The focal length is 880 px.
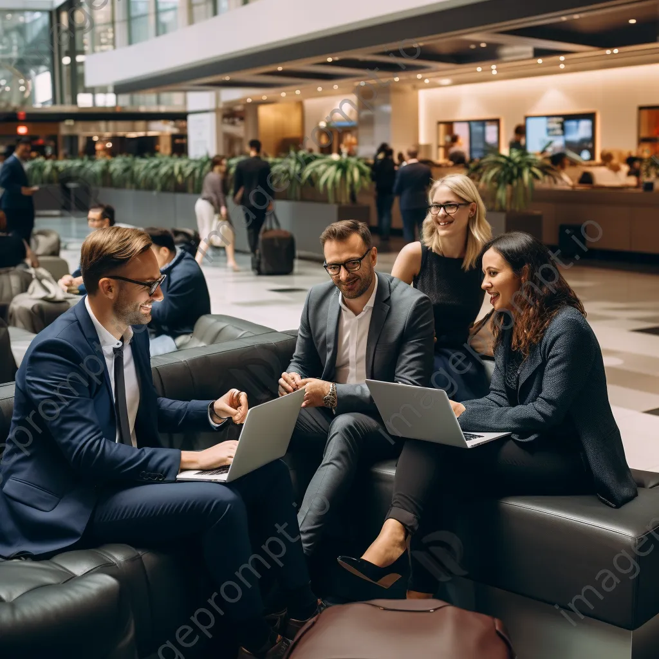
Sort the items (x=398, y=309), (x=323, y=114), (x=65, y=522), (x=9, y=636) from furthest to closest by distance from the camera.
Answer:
(x=323, y=114) > (x=398, y=309) > (x=65, y=522) > (x=9, y=636)

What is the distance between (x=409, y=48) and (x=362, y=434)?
40.1ft

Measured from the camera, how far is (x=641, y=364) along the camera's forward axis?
6492mm

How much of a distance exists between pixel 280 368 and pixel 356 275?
669 mm

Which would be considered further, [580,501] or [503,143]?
[503,143]

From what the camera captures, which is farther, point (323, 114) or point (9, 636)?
point (323, 114)

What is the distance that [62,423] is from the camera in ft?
7.63

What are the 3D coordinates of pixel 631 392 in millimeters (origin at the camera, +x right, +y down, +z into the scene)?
(1977, 411, 5766)

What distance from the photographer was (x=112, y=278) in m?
2.48

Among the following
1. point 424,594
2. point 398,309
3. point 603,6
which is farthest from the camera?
point 603,6

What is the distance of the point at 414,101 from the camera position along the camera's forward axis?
2175cm

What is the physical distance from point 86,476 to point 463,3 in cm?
995

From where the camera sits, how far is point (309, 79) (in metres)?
19.6

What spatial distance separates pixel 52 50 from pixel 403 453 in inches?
1549

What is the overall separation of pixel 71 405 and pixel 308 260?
11.2m

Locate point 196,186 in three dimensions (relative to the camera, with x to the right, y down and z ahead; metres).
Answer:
(-2.49, -2.67, 16.50)

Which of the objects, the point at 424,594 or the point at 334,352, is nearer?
the point at 424,594

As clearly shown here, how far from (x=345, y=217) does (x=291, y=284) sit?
7.71ft

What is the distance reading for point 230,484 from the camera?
254cm

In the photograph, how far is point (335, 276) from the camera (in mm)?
3275

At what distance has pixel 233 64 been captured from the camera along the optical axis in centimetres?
1789

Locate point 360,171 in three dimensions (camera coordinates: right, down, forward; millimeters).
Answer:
(451, -2281, 12695)

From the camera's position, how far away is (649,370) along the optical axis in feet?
20.7
